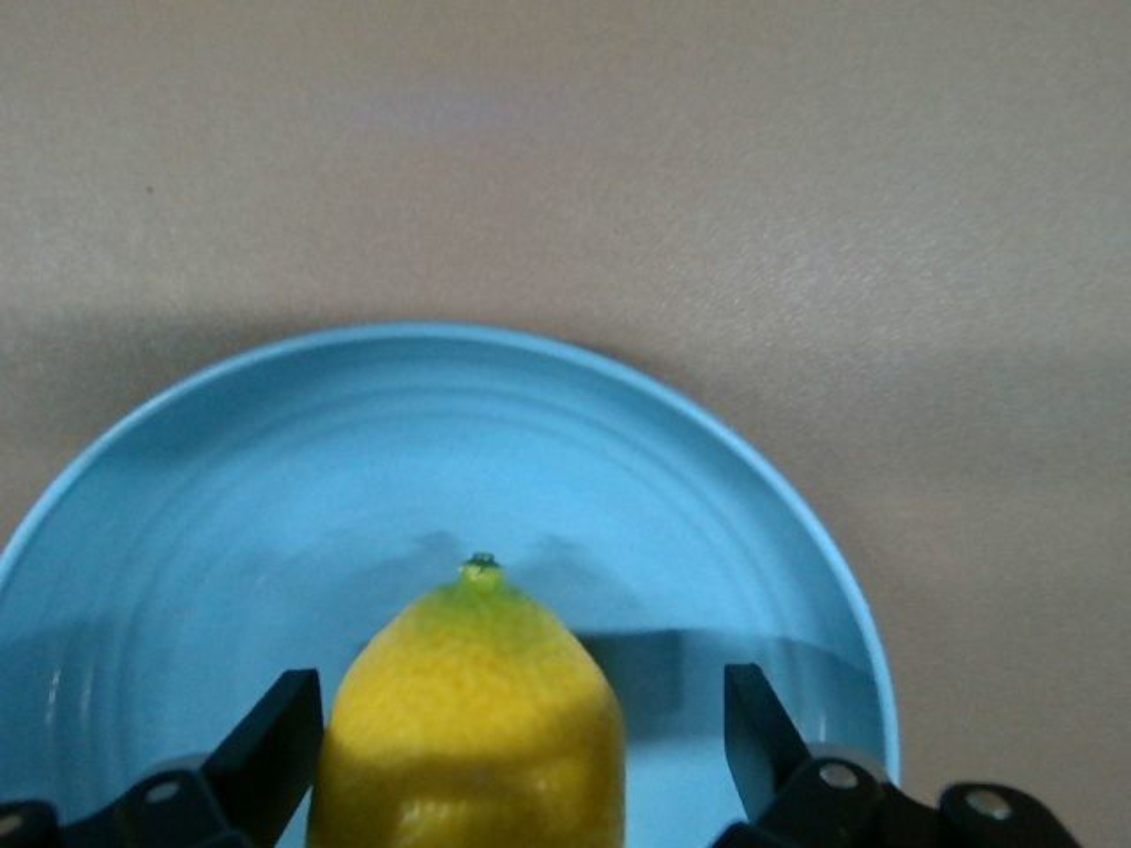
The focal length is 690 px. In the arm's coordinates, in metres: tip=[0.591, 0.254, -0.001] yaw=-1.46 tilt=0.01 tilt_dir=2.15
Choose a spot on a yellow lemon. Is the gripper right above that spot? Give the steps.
Yellow lemon: pixel (467, 723)
Going straight down, the gripper lands at: (525, 673)
Offset right in the picture ~ -0.005 m
Offset up in the picture ~ 0.019 m (as if seen from straight overhead; perspective puts the point's pixel below the landing spot)
Picture right, in the arm's axes = (cos(yaw), sin(yaw)) = (cos(-1.46), sin(-1.46)) = (0.111, -0.994)
Picture up, in the arm's axes = (-sin(yaw), cos(yaw)) = (0.994, 0.111)
Move = offset right * picture right + offset up * picture up = -0.005 * (0.111, -0.994) + 0.019 * (0.994, 0.111) = (0.018, 0.007) m
Target = tip + move = (0.591, 0.254) + (0.018, 0.007) = (0.609, 0.261) m
Length of the move = sqrt(0.018**2 + 0.007**2) = 0.019 m
Lined up (within 0.02 m)? 0.019 < 0.02, so yes
